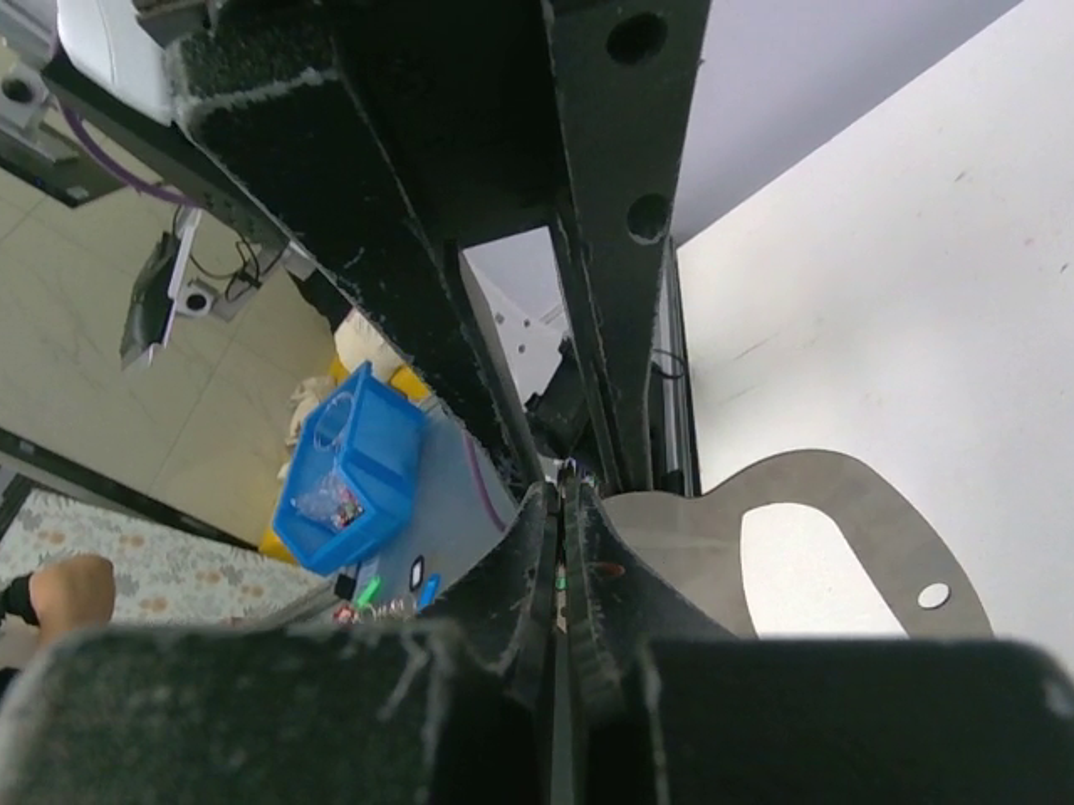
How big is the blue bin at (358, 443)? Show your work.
True size ≈ 25.9 cm
Edges: (323, 575), (383, 384)
Size in the image = √((383 − 323)² + (575 − 384)²) = 200 px
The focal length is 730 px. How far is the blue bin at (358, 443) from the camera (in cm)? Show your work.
Distance = focal length × true size ÷ size in the image = 730 × 25.9 ÷ 200 = 94.5 cm
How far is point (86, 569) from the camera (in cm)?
97.0
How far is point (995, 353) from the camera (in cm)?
43.3
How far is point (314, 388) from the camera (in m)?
3.006
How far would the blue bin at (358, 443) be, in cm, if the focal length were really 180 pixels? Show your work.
Distance = focal length × true size ÷ size in the image = 180 × 25.9 ÷ 200 = 23.3 cm
